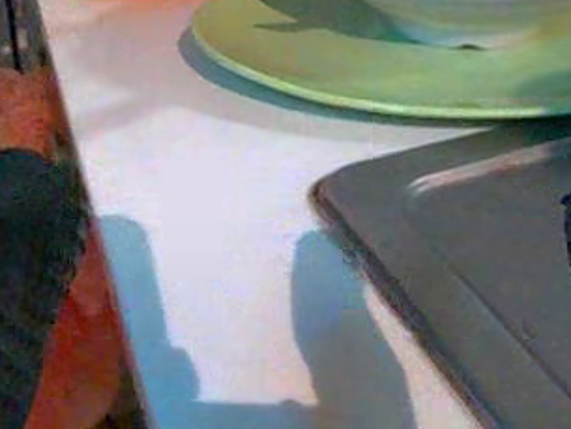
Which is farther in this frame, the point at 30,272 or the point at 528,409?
the point at 528,409

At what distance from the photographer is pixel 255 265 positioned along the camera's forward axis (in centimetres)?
21.4

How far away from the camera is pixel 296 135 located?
27.0cm

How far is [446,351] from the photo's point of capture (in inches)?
7.07

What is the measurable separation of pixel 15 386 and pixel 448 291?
5.25 inches

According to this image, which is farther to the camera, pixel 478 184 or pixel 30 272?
pixel 478 184

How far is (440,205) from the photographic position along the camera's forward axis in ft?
0.747

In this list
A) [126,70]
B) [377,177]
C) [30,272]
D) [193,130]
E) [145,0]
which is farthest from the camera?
[145,0]

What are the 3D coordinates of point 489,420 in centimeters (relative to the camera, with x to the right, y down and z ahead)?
(4.2, 4.2, 16.2)

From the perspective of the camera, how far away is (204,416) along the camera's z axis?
6.83 inches

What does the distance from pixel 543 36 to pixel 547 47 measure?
10mm

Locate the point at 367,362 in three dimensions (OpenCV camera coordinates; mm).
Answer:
(19, 34, 181)

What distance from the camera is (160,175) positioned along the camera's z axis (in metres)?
0.258

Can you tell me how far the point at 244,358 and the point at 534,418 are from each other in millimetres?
66

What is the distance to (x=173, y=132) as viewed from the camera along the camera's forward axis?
0.281m

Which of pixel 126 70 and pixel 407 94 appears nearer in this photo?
pixel 407 94

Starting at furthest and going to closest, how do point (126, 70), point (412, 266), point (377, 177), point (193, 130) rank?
point (126, 70), point (193, 130), point (377, 177), point (412, 266)

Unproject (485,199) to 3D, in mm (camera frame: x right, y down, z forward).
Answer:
(60, -5, 229)

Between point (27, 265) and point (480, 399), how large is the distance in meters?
0.113

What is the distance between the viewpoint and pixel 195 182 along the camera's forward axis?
25.3 centimetres

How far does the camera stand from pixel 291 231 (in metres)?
0.225

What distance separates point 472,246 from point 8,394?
154 mm
